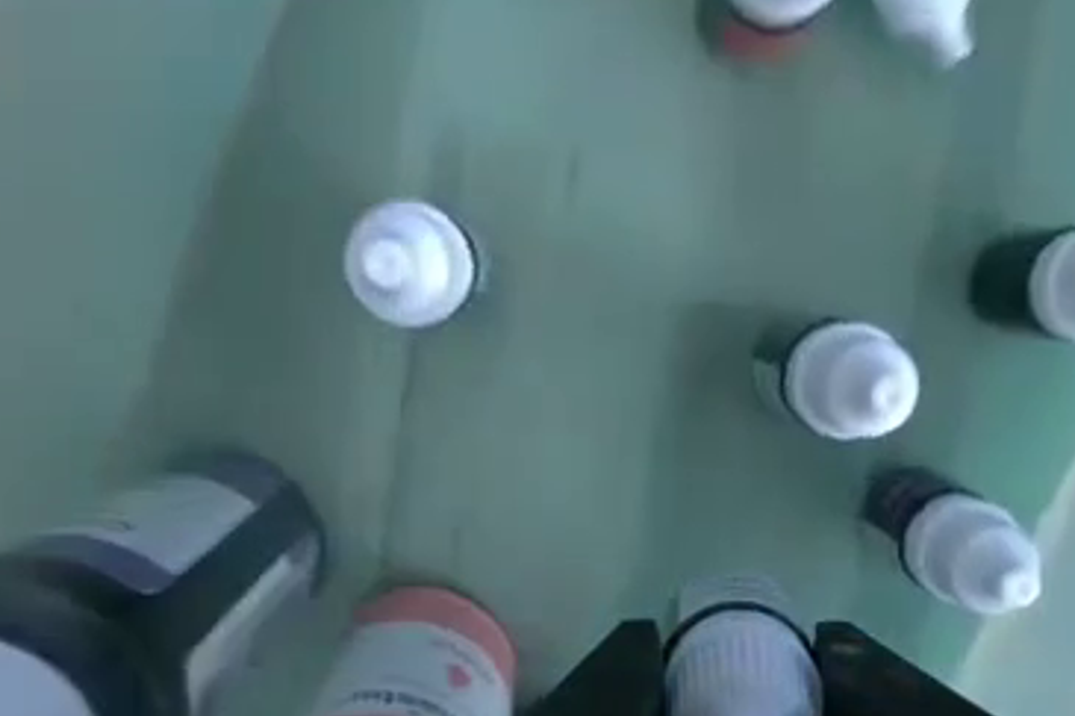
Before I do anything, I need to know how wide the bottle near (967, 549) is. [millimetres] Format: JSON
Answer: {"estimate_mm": 20}
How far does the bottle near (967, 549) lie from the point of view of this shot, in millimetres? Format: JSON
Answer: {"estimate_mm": 163}
